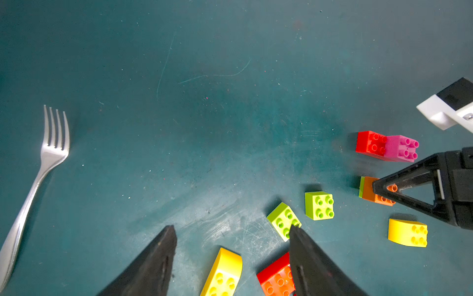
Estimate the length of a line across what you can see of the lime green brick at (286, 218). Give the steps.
True size ≈ 3.1 cm
Edges: (275, 228), (294, 213)
Size in the image = √((294 - 275)² + (228 - 213)²) = 24 px
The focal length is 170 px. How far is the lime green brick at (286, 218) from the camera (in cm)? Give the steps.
Distance from the camera = focal length × true size / size in the image = 170 × 3.1 / 24 = 22.0 cm
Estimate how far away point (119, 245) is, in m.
0.198
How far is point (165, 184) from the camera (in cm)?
21.1
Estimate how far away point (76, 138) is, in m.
0.195
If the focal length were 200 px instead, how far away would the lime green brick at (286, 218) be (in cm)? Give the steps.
Distance from the camera = focal length × true size / size in the image = 200 × 3.1 / 24 = 25.8 cm
